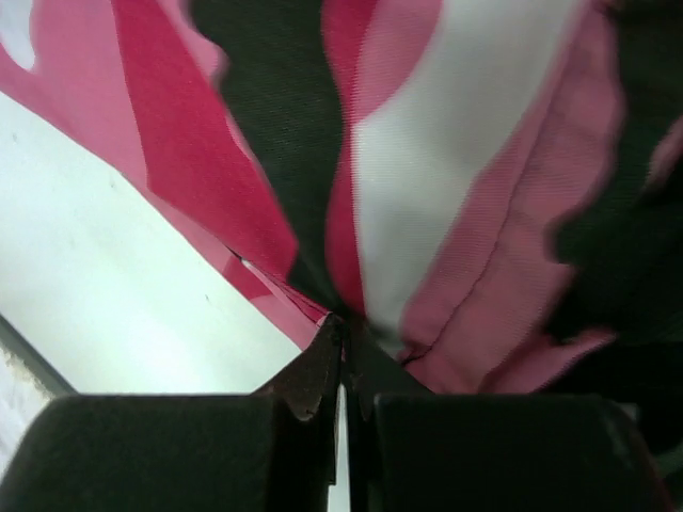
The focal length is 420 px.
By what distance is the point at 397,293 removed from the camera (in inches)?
5.56

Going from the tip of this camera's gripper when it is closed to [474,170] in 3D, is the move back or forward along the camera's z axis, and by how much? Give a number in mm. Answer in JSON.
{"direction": "back", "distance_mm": 28}

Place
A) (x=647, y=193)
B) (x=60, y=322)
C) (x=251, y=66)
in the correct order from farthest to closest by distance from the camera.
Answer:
(x=60, y=322) > (x=251, y=66) > (x=647, y=193)

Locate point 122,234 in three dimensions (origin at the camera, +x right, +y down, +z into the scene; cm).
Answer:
(-11.4, -1.3, 21.6)

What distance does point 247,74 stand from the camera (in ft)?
0.446

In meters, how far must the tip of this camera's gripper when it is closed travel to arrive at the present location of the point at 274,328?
0.047

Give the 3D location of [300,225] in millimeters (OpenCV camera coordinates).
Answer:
(-15, -12, 149)

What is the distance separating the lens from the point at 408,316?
0.142m

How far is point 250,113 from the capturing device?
0.141 meters

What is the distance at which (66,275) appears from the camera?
250 mm

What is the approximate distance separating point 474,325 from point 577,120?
0.216 feet

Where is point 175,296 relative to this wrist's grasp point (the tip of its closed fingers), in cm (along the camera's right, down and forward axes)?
(-8.2, -0.5, 6.2)

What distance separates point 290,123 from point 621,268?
105mm

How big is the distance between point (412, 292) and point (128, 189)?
0.150 metres

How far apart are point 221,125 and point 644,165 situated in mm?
128

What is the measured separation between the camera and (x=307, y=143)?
0.136m

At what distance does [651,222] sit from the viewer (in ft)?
0.338

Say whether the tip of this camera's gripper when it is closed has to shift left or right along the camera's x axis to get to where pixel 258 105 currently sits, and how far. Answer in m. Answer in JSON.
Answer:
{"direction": "left", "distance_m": 0.026}

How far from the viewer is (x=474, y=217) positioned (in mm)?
125

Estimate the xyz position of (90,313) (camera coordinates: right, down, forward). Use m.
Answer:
(-0.152, 0.032, 0.250)

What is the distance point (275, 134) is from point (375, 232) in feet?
0.152

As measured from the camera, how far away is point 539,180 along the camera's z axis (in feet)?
0.377

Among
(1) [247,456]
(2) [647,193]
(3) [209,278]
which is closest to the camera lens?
(1) [247,456]

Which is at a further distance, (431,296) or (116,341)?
(116,341)

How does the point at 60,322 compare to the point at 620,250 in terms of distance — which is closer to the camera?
the point at 620,250

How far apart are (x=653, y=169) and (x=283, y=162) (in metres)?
0.105

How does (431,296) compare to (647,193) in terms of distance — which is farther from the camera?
(431,296)
